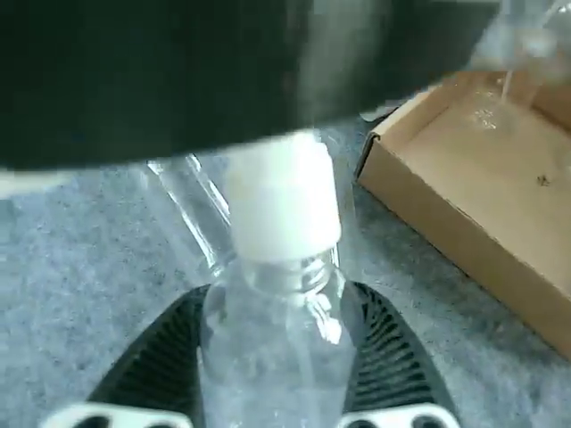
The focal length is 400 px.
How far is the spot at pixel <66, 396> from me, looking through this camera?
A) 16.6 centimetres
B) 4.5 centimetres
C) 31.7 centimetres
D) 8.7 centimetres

A) 16.6 centimetres

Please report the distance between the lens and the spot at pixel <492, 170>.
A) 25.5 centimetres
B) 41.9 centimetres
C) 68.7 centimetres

A) 25.5 centimetres

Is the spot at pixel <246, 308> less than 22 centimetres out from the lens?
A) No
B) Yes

B) Yes

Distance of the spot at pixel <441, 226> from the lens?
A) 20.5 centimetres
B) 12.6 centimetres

A) 20.5 centimetres

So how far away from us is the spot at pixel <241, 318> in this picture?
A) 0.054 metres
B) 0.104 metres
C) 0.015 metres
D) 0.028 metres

B) 0.104 metres

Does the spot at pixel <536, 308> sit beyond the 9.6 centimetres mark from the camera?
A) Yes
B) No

A) Yes

